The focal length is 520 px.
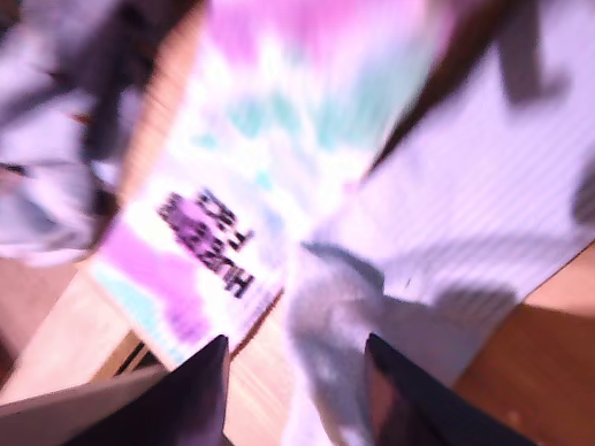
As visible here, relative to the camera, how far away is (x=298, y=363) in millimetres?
176

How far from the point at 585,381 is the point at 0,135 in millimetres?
237

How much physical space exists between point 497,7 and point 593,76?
3.9 centimetres

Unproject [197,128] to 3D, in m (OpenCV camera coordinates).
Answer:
(-0.043, -0.041, 0.227)

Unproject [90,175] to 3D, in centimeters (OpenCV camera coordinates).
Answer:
(-9.2, -2.1, 23.2)

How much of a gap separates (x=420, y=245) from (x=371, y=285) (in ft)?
0.076

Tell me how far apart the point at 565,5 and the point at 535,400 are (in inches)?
5.30

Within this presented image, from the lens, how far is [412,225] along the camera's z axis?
0.191 meters

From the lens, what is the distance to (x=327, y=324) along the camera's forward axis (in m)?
0.183

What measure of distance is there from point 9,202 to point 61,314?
1.124m

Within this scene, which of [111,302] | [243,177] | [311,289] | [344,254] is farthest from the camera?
[111,302]

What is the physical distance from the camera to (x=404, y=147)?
191mm

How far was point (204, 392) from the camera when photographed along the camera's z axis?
103mm

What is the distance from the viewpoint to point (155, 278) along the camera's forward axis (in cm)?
23.6

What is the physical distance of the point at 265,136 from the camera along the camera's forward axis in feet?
0.701

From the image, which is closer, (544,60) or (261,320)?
(544,60)

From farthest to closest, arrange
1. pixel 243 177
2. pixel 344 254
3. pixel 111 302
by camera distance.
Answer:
pixel 111 302
pixel 243 177
pixel 344 254

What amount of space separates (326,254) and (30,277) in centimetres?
127.7

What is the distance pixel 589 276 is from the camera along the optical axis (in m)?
0.177

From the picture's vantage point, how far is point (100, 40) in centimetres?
21.4

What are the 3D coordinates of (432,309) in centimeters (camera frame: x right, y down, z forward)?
(4.9, 3.2, 19.0)

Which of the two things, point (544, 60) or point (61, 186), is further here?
point (61, 186)

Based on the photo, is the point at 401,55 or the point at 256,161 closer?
the point at 401,55
